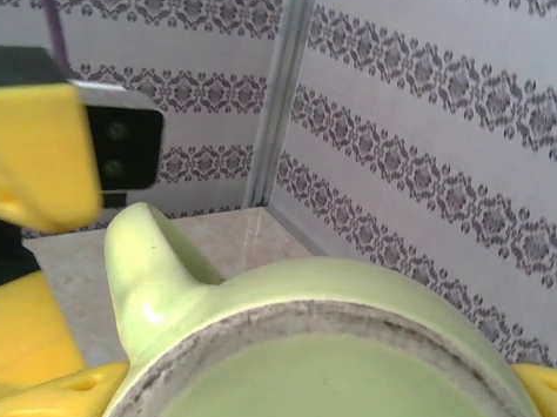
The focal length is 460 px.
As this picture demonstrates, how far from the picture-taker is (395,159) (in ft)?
2.232

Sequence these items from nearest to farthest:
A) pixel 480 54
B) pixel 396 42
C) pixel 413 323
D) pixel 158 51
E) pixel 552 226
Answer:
pixel 413 323 → pixel 552 226 → pixel 480 54 → pixel 396 42 → pixel 158 51

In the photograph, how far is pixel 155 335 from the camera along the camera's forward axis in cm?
6.9

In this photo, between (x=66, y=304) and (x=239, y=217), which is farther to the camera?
(x=239, y=217)

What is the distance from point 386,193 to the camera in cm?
70.2

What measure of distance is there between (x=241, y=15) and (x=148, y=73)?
177mm

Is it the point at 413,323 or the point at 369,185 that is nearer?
the point at 413,323

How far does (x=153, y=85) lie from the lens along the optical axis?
73.6cm

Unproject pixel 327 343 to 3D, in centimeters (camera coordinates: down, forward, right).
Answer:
(1.8, 6.0, 0.6)

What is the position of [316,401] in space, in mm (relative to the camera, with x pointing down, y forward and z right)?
(25, 60, 5)

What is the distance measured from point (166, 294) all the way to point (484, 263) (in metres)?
0.580

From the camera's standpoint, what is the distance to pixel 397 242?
2.270 feet

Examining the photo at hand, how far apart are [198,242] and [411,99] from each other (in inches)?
15.62

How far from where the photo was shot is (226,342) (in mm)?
61

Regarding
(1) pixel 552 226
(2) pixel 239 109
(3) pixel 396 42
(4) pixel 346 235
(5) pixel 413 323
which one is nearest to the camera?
(5) pixel 413 323

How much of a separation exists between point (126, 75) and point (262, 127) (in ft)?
0.885

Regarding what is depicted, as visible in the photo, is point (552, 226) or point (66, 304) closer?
point (552, 226)

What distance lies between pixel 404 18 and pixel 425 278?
0.370m

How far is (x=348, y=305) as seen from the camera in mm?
60

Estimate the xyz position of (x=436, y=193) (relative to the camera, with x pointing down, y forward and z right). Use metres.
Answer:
(-0.021, 0.627, 0.218)

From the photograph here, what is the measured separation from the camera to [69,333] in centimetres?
16.1

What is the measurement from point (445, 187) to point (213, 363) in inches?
23.73

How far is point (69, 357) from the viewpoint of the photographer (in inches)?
5.98
